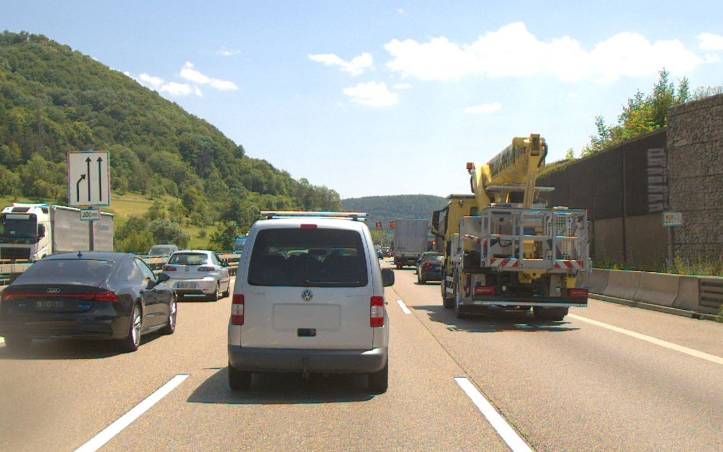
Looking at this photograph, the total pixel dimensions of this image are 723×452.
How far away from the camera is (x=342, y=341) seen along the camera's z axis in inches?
378

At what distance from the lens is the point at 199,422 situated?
27.9 ft

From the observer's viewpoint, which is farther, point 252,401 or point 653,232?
point 653,232

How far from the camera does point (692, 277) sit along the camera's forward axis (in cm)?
2457

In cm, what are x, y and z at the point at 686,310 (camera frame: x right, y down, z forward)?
(809, 202, 2408)

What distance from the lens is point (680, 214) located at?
96.4 feet

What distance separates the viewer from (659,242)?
1327 inches

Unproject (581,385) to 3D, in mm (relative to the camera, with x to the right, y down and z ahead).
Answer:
(2503, 1728, 10981)

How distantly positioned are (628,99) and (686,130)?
14678 millimetres

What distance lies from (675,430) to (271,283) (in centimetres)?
405

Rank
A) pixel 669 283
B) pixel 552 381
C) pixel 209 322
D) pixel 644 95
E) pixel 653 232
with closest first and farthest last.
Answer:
1. pixel 552 381
2. pixel 209 322
3. pixel 669 283
4. pixel 653 232
5. pixel 644 95

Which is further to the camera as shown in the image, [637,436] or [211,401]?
[211,401]

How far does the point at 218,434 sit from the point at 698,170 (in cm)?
2581

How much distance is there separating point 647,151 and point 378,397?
27.0m

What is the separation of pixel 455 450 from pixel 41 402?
172 inches

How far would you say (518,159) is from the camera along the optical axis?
1977 cm

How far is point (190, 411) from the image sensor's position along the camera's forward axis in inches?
357

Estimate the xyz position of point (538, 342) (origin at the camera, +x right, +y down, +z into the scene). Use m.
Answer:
(2.96, 1.85, 16.11)

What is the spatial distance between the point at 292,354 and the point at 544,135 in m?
11.7

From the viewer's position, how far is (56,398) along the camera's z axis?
975 centimetres

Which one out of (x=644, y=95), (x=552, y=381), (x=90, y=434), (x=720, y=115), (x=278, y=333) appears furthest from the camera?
(x=644, y=95)

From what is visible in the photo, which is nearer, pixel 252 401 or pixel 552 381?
pixel 252 401

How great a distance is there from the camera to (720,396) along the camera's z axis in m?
10.2
